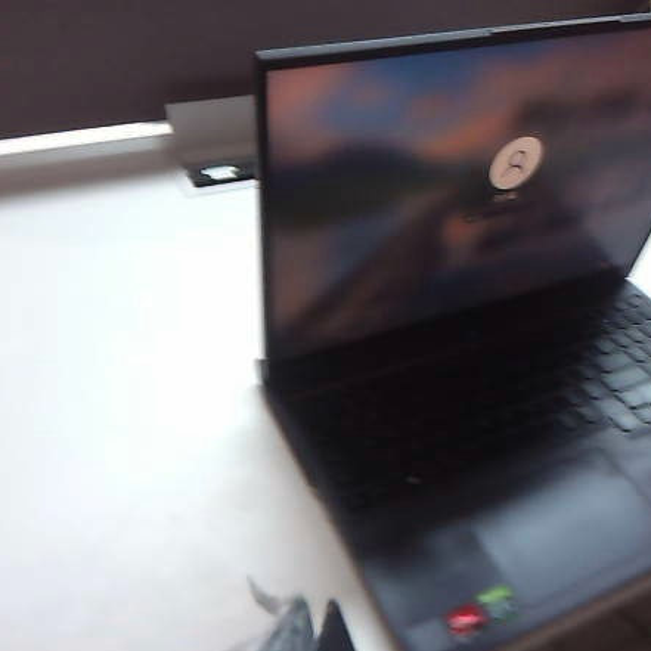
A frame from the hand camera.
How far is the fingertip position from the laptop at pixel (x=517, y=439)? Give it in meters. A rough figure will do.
Approx. 0.39 m.

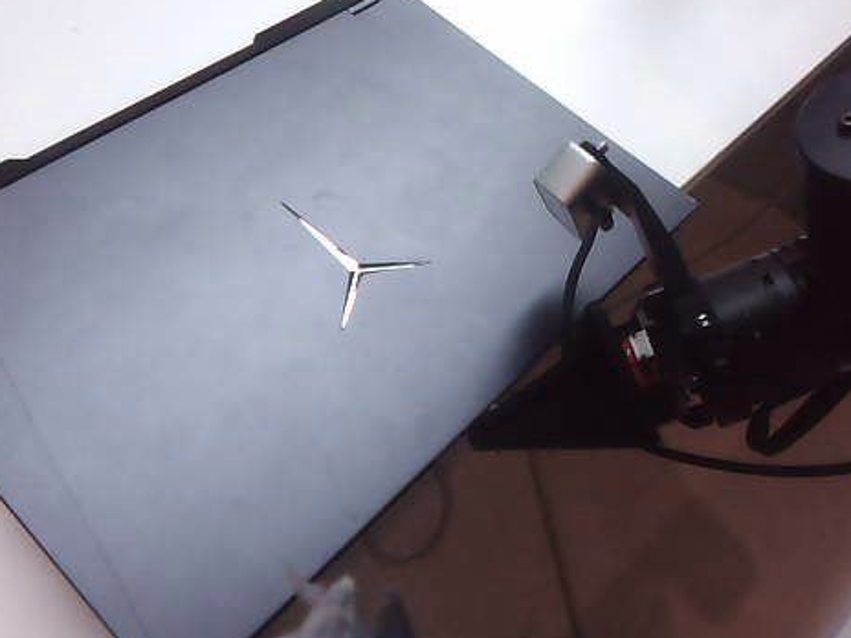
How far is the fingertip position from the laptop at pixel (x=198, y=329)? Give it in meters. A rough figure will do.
Approx. 0.32 m.

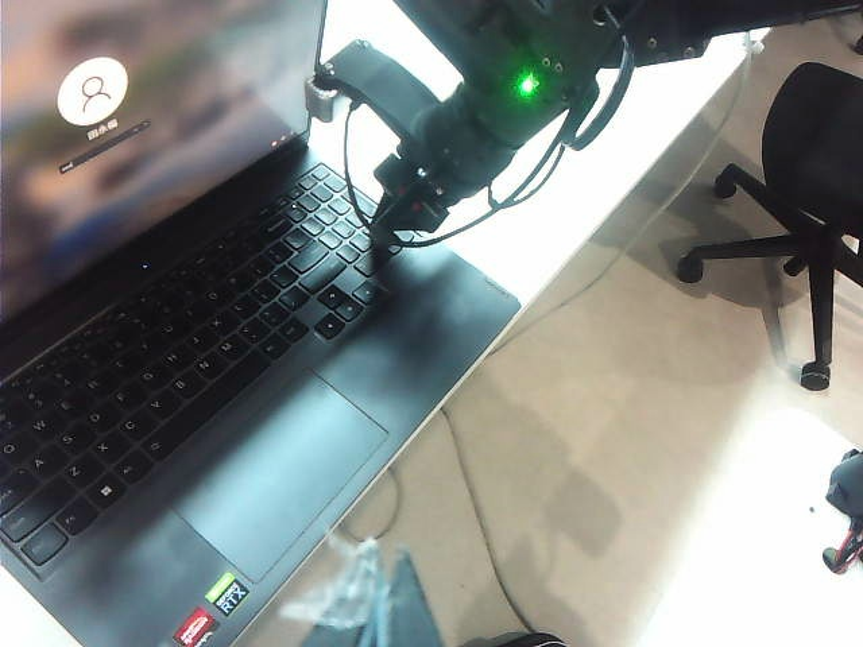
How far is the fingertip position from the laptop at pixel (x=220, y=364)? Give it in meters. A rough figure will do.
Approx. 0.35 m.

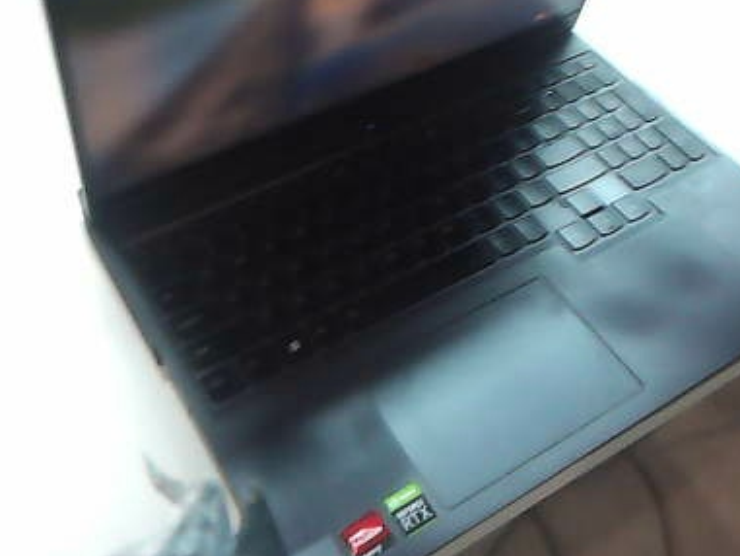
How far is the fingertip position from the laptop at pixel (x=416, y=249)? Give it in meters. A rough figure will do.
Approx. 0.39 m.

